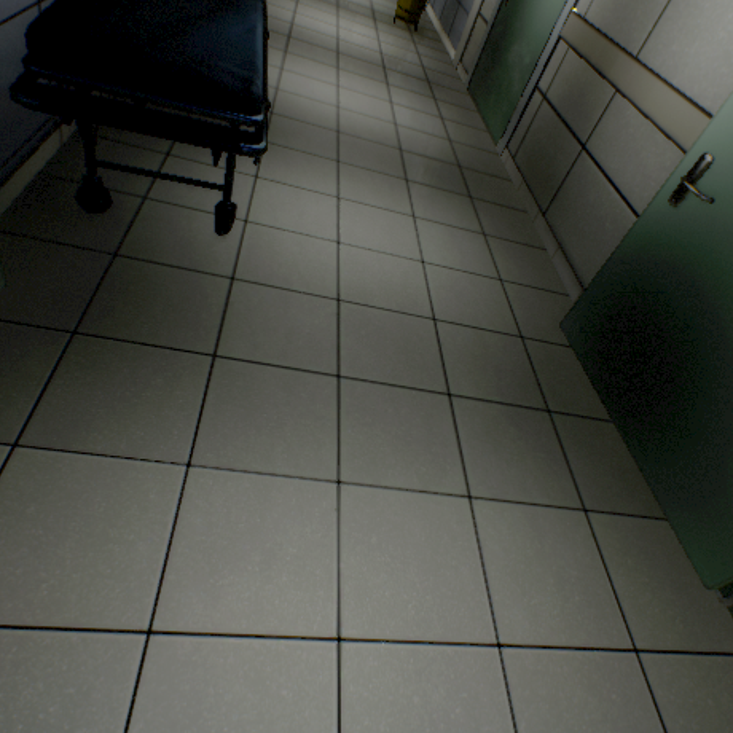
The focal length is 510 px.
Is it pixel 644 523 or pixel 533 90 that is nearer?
pixel 644 523

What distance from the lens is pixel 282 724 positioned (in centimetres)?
127

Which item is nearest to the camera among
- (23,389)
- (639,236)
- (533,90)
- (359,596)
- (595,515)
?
(359,596)

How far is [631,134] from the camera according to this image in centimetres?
287

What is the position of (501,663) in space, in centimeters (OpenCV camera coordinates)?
(40, 88, 152)

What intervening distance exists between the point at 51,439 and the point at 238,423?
1.86ft

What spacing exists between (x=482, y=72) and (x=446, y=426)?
4.70m

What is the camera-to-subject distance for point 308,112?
394 centimetres

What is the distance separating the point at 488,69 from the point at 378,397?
179 inches

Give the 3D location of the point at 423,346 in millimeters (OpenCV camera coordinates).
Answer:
(269, -96, 2412)

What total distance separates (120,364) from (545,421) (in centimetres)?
178

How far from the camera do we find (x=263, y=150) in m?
1.91

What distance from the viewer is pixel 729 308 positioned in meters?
1.89

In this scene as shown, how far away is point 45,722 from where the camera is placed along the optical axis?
1150 mm

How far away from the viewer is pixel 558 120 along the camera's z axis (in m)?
3.67

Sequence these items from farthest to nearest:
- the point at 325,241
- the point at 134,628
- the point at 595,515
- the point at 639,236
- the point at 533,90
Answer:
the point at 533,90 → the point at 325,241 → the point at 639,236 → the point at 595,515 → the point at 134,628

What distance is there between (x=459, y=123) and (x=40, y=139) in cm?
360

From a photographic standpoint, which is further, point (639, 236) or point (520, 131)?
point (520, 131)

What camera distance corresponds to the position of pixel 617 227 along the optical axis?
112 inches

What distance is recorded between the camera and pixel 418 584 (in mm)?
1612

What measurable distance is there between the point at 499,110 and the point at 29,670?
5.08 meters

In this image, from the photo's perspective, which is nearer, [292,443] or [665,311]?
[292,443]

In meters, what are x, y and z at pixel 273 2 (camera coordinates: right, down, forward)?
(-1.07, -4.17, 5.83)
